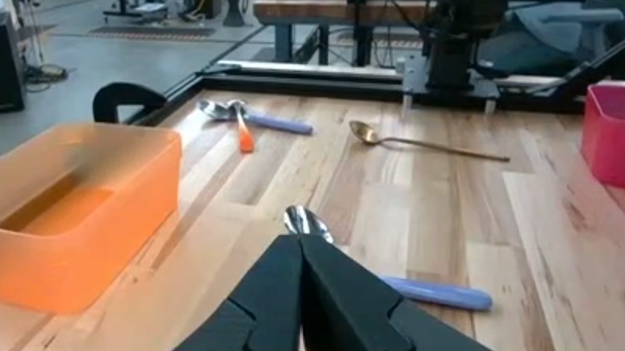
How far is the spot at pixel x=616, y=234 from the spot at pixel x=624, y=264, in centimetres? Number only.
4.3
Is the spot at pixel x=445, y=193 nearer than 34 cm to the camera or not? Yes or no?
No.
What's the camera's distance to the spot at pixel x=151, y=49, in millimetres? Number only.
4554
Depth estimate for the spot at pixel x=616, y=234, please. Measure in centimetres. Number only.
43.9
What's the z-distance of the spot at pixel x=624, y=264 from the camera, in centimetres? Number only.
40.3
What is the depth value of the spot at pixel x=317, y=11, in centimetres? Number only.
170.6
